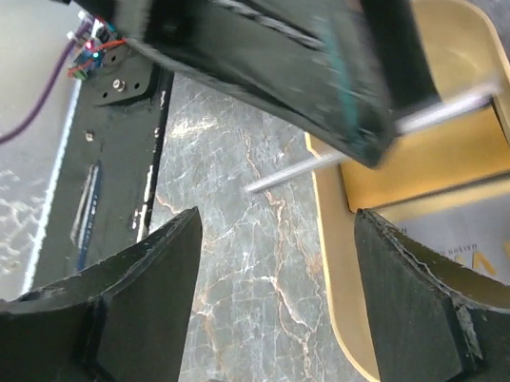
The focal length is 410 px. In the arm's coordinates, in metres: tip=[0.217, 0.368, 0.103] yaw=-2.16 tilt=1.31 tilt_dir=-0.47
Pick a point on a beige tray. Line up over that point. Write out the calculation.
Beige tray: pixel (466, 55)
Where the gripper would land: (325, 245)
Offset right in the image ≈ 0.078 m
Offset up in the image ≈ 0.106 m
Image right, in the arm's axes = (cos(yaw), sin(yaw)) = (cos(-2.16), sin(-2.16)) = (-0.556, -0.831)
Image up, in the arm's axes = (-sin(yaw), cos(yaw)) = (0.831, -0.556)
Move = offset right * image right + offset up * image up = 0.078 * (-0.556, -0.831) + 0.106 * (0.831, -0.556) = (0.045, -0.124) m
Target = tip + move = (0.217, 0.368) + (0.045, -0.124) = (0.262, 0.244) m
Length of the move = sqrt(0.045^2 + (-0.124)^2) = 0.132 m
Lined up already (within 0.02 m)? 0.132 >= 0.02, so no
